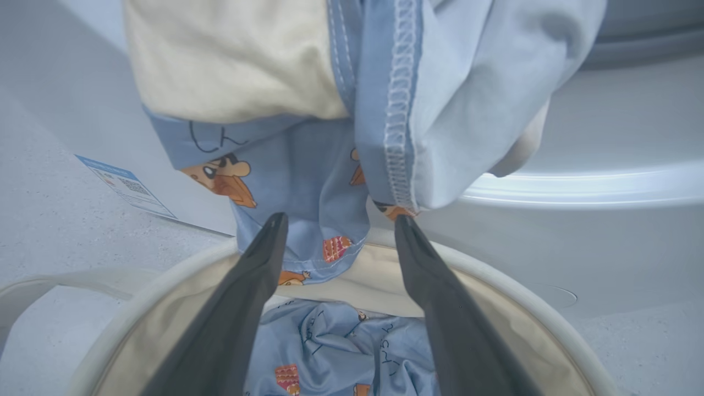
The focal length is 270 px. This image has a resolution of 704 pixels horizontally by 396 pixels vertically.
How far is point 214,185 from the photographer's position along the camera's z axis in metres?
0.121

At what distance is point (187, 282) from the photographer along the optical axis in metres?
0.161

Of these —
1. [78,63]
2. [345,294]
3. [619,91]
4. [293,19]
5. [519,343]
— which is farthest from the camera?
[345,294]

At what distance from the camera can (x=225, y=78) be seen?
0.278ft

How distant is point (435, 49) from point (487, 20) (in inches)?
0.91

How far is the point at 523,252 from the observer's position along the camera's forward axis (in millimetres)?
204

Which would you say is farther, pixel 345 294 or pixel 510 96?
pixel 345 294

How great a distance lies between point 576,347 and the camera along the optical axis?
0.511ft

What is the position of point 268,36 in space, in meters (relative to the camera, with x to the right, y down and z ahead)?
(-0.023, -0.044, 0.076)

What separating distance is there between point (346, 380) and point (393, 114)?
0.658ft

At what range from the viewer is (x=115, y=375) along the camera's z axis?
134mm

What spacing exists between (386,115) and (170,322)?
0.594 feet

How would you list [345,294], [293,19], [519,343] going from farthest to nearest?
[345,294] → [519,343] → [293,19]

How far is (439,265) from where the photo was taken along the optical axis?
0.079m

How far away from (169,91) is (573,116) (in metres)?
0.170

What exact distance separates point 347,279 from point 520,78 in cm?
17.2

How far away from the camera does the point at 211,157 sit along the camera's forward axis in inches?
4.28

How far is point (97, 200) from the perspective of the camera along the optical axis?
37.5 centimetres

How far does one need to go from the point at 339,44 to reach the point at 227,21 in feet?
0.109

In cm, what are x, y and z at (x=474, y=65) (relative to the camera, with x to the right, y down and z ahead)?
(3.8, -3.9, 8.2)

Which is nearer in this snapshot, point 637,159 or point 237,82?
point 237,82

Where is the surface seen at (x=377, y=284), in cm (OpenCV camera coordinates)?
(2.1, 7.2, 21.1)

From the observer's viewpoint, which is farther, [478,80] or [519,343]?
[519,343]
